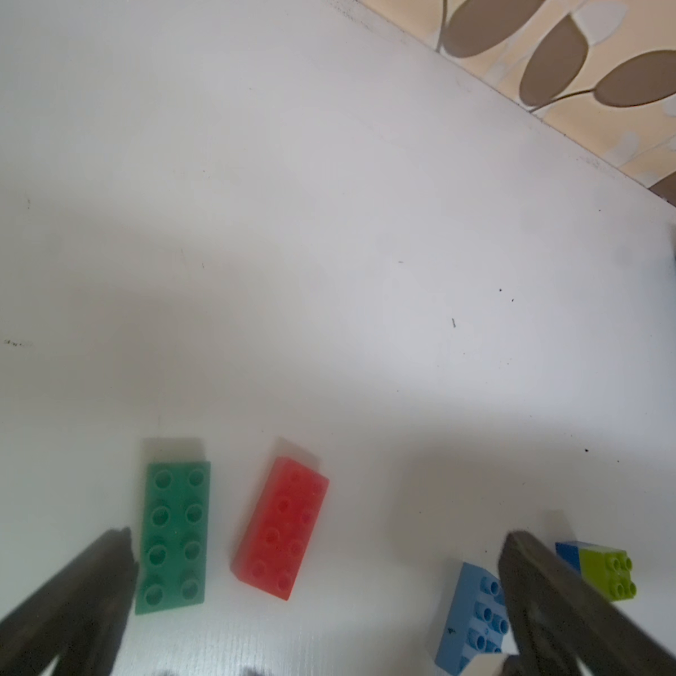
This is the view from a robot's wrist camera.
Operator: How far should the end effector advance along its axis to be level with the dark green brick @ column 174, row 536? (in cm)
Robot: 6.4 centimeters.
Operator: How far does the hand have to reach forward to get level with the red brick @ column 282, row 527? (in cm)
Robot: 8.0 centimeters.
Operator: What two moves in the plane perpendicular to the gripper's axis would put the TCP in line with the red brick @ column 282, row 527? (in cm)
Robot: 2.0 centimeters left, 9.6 centimeters down.
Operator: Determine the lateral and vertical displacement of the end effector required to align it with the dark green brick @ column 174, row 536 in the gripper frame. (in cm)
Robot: 7.2 centimeters left, 8.1 centimeters down.
